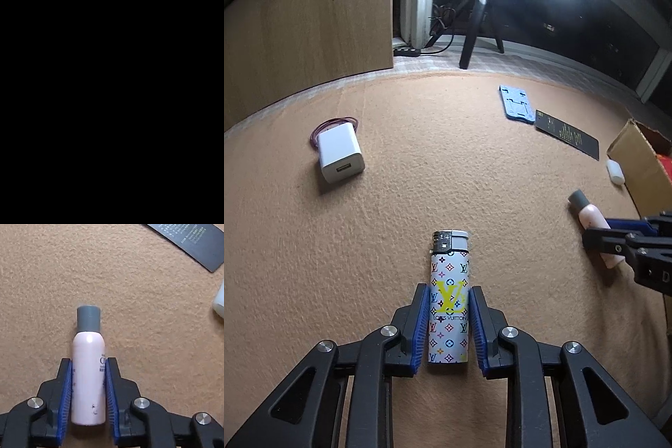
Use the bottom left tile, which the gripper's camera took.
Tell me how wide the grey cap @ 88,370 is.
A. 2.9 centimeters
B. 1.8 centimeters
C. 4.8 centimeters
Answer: B
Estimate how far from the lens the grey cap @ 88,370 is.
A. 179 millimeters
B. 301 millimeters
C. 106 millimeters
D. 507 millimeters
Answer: C
